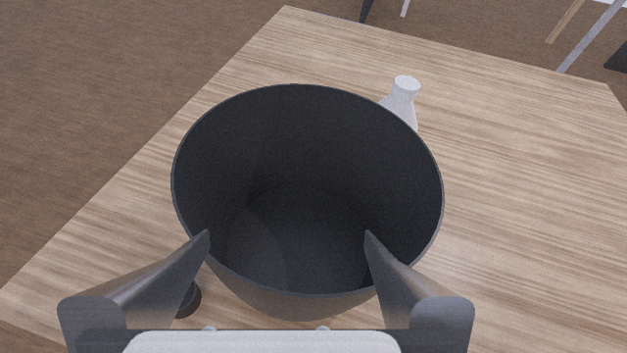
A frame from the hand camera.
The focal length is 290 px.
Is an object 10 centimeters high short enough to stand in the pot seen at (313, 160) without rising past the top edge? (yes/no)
yes
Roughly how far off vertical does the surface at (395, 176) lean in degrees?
about 6 deg
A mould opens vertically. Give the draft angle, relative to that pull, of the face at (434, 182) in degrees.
about 2 deg
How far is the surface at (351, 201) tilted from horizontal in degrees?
about 77 deg
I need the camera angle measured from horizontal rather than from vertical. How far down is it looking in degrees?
about 51 deg
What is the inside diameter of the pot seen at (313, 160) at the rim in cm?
about 23 centimeters
